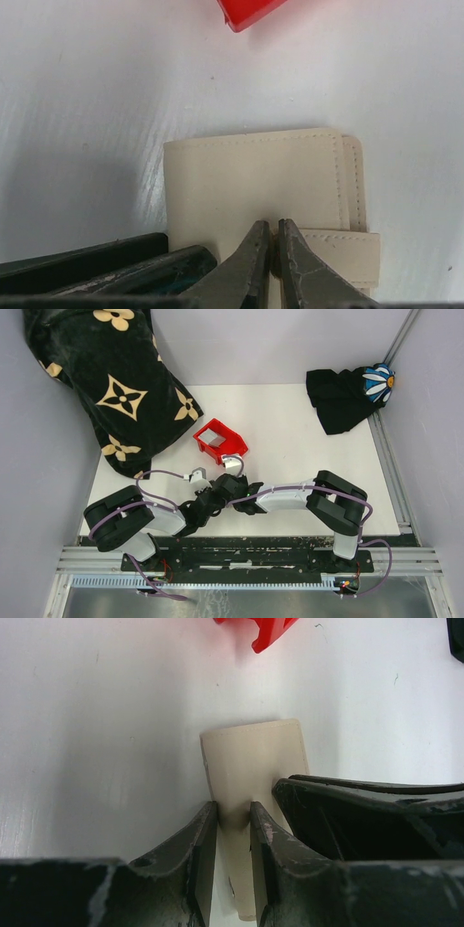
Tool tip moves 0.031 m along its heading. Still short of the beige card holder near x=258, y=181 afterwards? No
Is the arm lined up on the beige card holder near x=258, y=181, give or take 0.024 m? Yes
